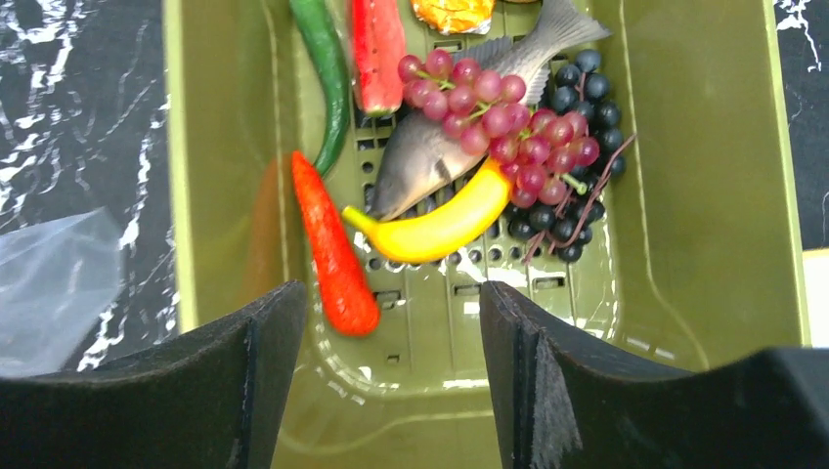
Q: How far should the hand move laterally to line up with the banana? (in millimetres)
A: 11 to the right
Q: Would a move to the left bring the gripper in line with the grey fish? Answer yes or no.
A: no
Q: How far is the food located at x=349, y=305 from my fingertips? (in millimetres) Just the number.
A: 158
